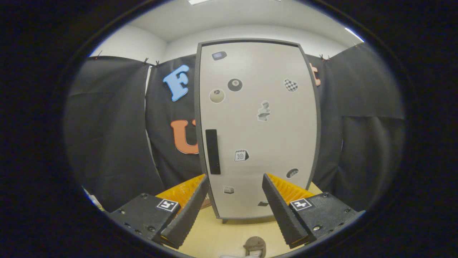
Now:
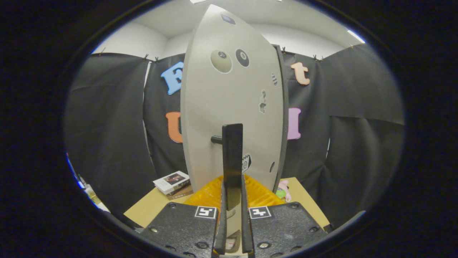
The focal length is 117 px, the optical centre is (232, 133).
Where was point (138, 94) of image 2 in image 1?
[139, 101]
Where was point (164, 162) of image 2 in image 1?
[171, 173]
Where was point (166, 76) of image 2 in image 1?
[168, 81]
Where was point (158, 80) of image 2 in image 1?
[160, 86]
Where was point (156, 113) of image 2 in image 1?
[160, 121]
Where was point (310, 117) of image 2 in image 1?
[324, 118]
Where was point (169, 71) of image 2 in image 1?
[171, 75]
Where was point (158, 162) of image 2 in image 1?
[165, 173]
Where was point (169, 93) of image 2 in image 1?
[173, 99]
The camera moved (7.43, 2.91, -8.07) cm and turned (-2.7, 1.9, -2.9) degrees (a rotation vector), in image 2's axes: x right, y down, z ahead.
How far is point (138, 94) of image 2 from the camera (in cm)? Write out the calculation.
Match in image 1: (139, 101)
Lens distortion: too large to triangulate
Estimated depth ≈ 82.5 cm
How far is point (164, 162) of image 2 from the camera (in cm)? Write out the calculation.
Match in image 1: (171, 173)
Lens distortion: too large to triangulate
Estimated depth ≈ 100.7 cm
